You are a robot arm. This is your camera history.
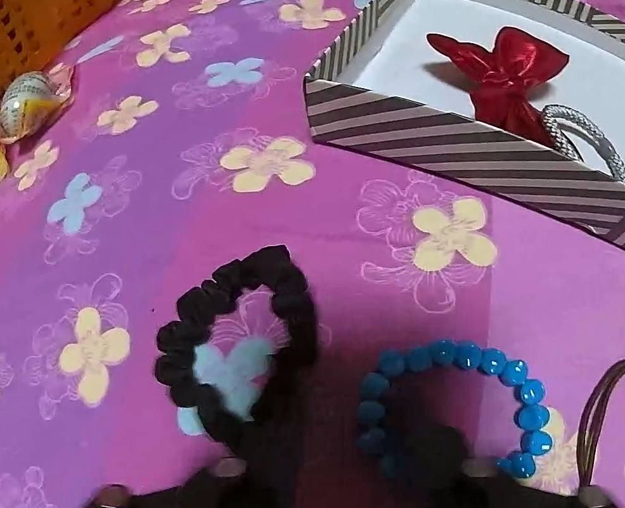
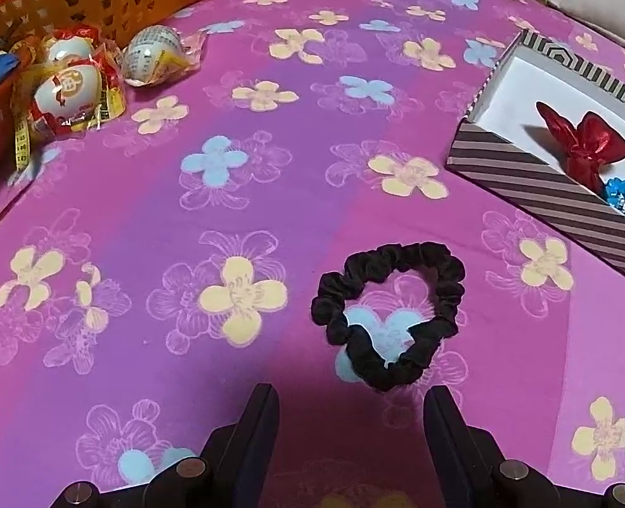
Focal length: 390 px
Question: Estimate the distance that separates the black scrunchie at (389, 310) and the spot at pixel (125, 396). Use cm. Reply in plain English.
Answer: The direct distance between the black scrunchie at (389, 310) and the spot at pixel (125, 396) works out to 12.0 centimeters.

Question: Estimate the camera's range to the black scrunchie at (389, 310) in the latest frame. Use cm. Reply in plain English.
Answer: The scene depth at the black scrunchie at (389, 310) in the latest frame is 16.7 centimeters.

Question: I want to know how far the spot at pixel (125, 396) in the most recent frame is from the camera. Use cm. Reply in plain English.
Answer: The distance between the lens and the spot at pixel (125, 396) in the most recent frame is 14.3 centimeters.

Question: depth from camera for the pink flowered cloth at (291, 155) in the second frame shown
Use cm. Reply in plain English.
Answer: The distance between the lens and the pink flowered cloth at (291, 155) in the second frame shown is 22.1 centimeters.

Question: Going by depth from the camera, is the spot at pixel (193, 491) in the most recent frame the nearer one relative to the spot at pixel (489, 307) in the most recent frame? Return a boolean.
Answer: True

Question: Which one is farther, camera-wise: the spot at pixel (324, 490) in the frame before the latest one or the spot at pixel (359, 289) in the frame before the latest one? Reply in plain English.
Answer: For the spot at pixel (324, 490) in the frame before the latest one versus the spot at pixel (359, 289) in the frame before the latest one, the deeper object is the spot at pixel (359, 289) in the frame before the latest one.

